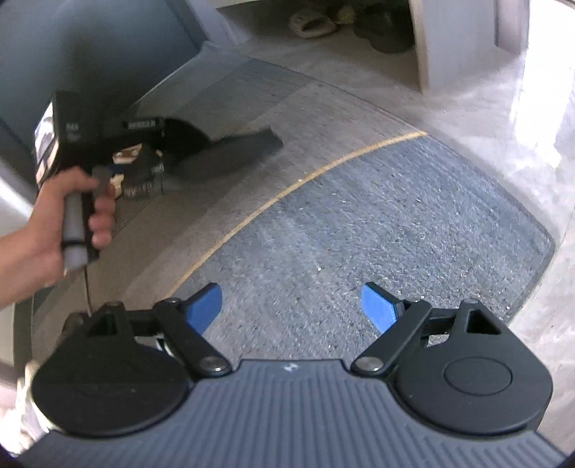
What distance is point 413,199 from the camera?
11.16 inches

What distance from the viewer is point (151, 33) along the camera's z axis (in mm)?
736

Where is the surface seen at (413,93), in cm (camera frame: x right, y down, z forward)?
(20.1, -22.4, 37.7)

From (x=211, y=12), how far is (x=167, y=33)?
248 mm

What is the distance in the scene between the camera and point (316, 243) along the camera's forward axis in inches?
11.63

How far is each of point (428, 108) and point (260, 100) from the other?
324 millimetres

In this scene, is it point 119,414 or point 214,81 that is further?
point 214,81

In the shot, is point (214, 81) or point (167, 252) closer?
point (167, 252)

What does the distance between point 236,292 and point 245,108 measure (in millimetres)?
377

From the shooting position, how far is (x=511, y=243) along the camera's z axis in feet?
0.71

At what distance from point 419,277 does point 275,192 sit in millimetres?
209

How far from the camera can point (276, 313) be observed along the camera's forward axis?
267 millimetres

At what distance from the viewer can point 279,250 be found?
305mm

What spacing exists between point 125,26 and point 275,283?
1.10 m

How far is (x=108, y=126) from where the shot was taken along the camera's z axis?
0.716ft

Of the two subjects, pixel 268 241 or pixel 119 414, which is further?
pixel 268 241

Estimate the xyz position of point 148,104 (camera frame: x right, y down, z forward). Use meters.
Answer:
(-0.503, -0.431, 0.773)

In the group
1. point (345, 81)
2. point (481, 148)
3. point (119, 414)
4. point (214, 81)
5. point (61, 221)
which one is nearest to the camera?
point (119, 414)

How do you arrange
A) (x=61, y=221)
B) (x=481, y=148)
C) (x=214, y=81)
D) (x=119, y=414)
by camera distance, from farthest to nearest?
(x=214, y=81), (x=481, y=148), (x=61, y=221), (x=119, y=414)

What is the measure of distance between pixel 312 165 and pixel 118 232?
38.3 centimetres

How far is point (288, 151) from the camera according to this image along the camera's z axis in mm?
389

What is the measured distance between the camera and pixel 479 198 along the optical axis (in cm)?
25.4

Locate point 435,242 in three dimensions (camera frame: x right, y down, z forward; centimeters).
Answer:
(14.6, 1.5, 25.0)
